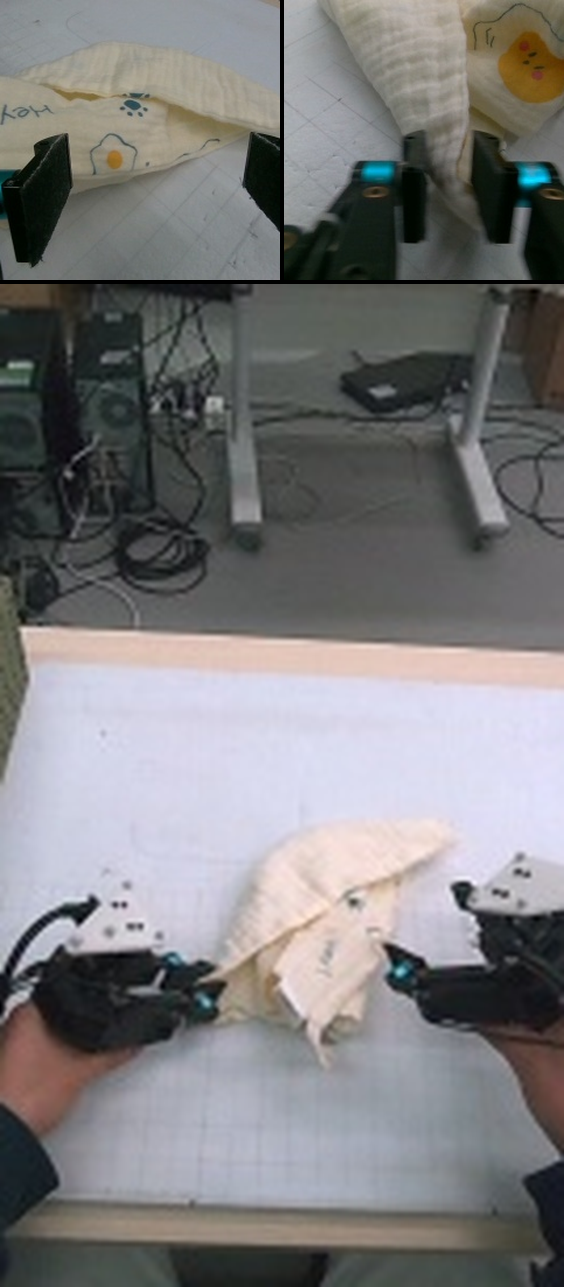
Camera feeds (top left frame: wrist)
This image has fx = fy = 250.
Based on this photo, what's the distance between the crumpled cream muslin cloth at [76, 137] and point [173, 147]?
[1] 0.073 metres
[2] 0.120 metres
[1]
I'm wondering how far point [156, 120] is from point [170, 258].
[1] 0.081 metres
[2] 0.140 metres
[1]
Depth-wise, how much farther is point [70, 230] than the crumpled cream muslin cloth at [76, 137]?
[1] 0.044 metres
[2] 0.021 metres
[2]
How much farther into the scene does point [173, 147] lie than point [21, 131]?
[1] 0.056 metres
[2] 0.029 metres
[1]
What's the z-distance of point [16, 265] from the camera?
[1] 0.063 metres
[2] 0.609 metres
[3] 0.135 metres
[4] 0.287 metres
[3]
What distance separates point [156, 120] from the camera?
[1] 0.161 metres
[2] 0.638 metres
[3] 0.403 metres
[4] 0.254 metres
[1]
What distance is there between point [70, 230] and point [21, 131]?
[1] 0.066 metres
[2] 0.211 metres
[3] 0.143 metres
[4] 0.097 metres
[1]
